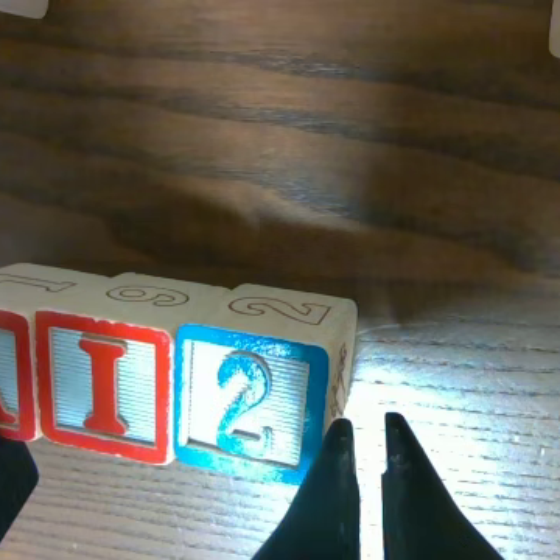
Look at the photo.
**Width of the blue-edged block at (201, 456) please. Give it in centimeters. No need to be exact.**
3

